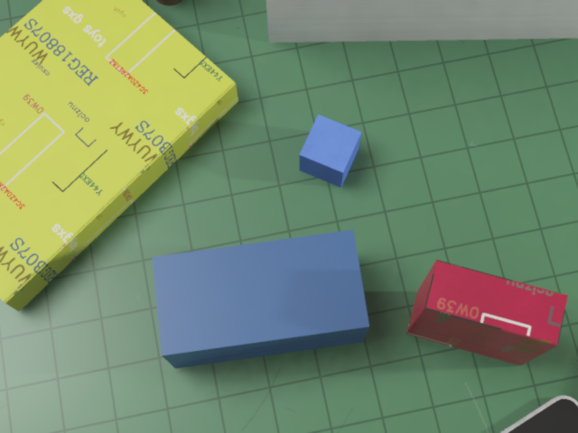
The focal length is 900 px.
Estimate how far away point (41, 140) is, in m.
0.569
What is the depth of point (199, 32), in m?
0.621
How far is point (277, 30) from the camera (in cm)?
60.2
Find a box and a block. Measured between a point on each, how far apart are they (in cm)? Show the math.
Box: pixel (487, 314), depth ~ 47.7 cm
Block: pixel (330, 151), depth ~ 56.4 cm
Difference in the image plane ~ 12.2 cm
Depth difference = 56.4 - 47.7 = 8.7 cm
Total distance = sqrt(difference in the image plane**2 + depth difference**2) = sqrt(12.2**2 + 8.7**2) = 15.0 cm
